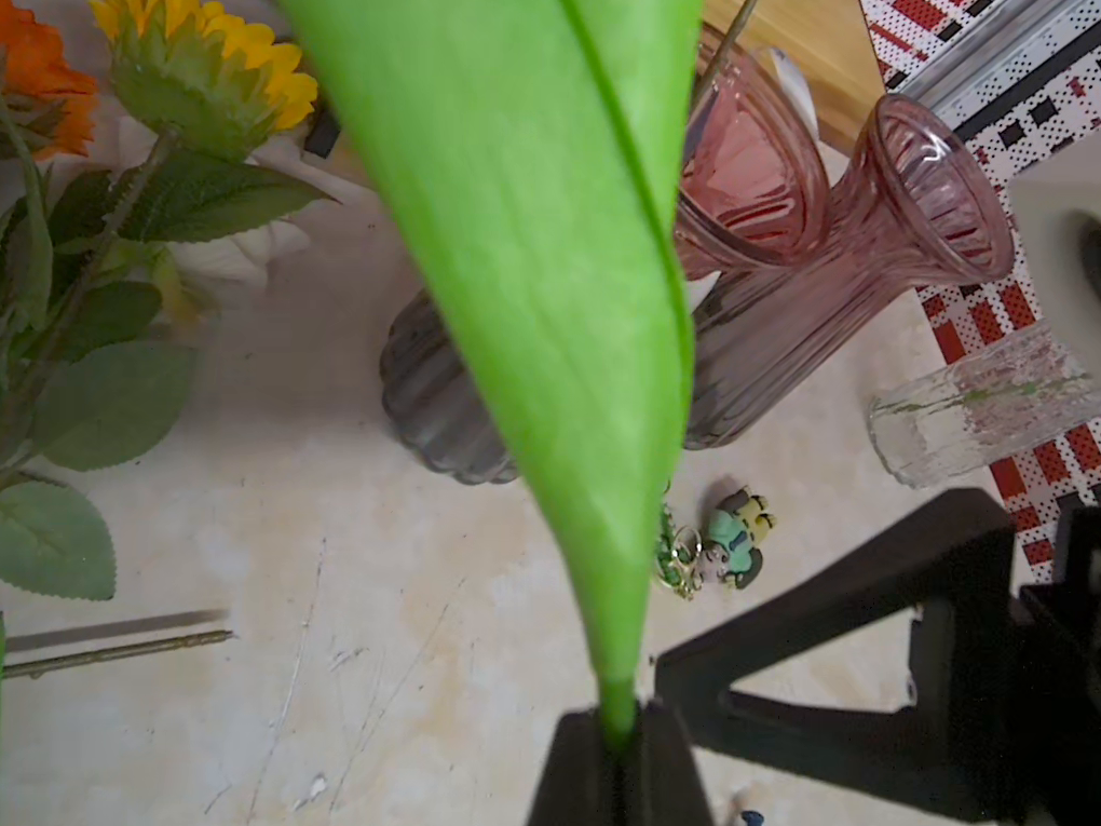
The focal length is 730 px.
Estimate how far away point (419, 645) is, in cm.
32.7
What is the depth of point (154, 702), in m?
0.266
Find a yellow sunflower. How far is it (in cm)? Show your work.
Pixel: (209, 80)
Edge pixels: (154, 129), (226, 13)
Size in pixels = sqrt((226 - 154)**2 + (129 - 13)**2) = 137 px
Real size ~ 5.5 cm
Depth = focal length * real size / size in pixels = 730 * 5.5 / 137 = 29.3 cm
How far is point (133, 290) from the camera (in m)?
0.304
